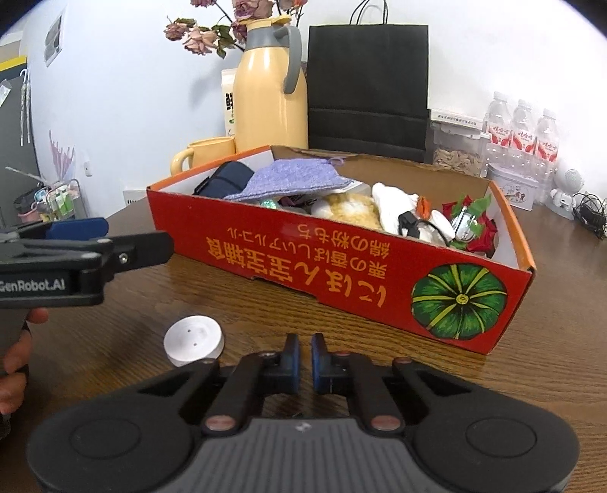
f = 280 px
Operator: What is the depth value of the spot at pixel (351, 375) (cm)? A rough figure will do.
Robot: 8 centimeters.
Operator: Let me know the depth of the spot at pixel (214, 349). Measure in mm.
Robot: 164 millimeters.
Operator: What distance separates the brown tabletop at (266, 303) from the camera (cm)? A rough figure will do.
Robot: 21 centimeters.
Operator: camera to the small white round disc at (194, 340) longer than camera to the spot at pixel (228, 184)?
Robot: Nope.
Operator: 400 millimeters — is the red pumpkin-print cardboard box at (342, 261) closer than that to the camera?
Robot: Yep.
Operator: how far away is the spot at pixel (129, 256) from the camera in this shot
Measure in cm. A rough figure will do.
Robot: 12 centimeters.
